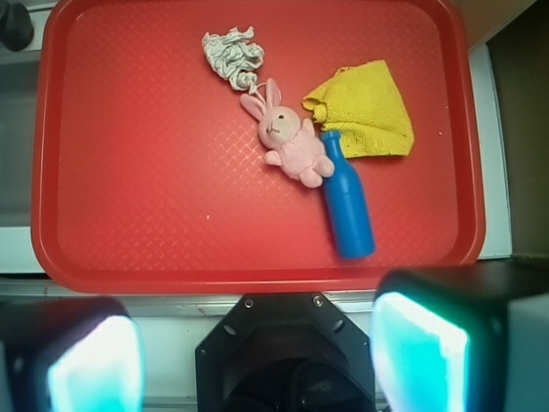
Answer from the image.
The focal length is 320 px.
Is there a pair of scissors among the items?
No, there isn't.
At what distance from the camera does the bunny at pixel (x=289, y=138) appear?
roughly 269 millimetres
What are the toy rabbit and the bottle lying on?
A red tray
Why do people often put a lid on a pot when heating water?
A lid keeps the heat in, so the water boils faster.
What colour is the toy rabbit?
Pink
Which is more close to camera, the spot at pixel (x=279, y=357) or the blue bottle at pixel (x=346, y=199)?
the spot at pixel (x=279, y=357)
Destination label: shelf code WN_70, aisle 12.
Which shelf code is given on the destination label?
WN_70
